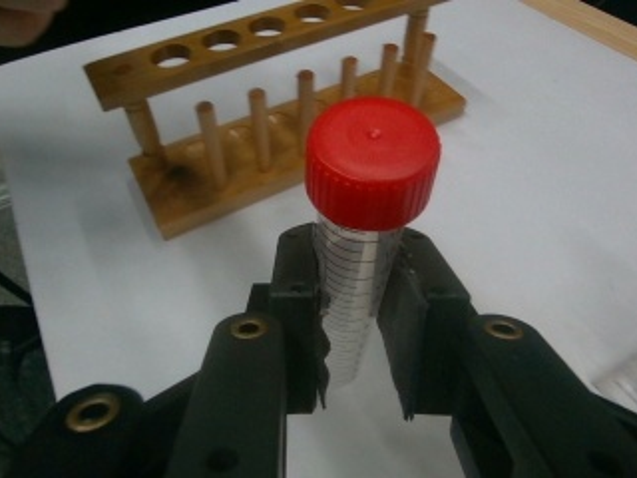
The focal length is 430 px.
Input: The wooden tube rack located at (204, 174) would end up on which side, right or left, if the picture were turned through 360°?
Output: left
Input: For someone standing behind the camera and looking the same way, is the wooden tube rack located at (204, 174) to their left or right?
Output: left
